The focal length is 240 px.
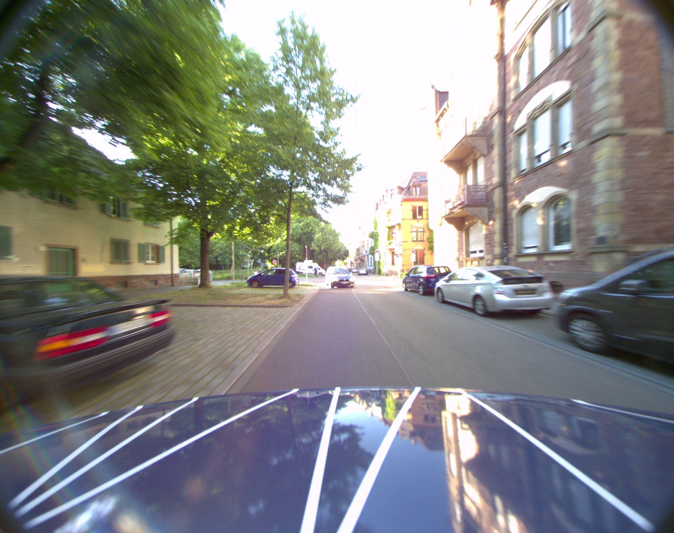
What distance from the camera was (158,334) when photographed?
347cm

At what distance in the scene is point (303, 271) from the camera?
142ft

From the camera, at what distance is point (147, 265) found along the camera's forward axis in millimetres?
16751

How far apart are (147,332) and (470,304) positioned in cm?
814

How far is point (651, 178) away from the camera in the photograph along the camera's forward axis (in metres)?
6.94

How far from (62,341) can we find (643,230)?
500 inches

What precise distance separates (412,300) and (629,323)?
8146 mm

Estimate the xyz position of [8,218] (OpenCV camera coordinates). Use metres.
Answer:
(-13.59, -2.09, 9.75)

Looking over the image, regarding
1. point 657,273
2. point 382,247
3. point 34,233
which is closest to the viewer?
point 657,273

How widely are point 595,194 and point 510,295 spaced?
458 centimetres

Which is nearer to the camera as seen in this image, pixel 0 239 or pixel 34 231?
pixel 0 239

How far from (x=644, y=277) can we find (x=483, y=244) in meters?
10.4

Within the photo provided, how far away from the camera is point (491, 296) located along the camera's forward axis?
6.62 m

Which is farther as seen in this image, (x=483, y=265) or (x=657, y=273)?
(x=483, y=265)

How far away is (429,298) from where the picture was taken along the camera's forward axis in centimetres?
1222

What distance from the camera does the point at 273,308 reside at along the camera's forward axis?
31.3 ft

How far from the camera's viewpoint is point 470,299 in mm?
7459

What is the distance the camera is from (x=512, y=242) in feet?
35.3

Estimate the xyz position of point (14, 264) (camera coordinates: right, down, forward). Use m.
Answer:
(-13.55, -0.20, 9.90)

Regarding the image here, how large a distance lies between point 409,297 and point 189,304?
10.8m

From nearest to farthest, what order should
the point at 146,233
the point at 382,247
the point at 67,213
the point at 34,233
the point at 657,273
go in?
the point at 657,273 → the point at 34,233 → the point at 67,213 → the point at 146,233 → the point at 382,247

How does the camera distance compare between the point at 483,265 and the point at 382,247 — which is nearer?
the point at 483,265

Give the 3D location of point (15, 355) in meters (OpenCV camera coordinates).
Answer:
(-2.88, 0.77, 2.11)
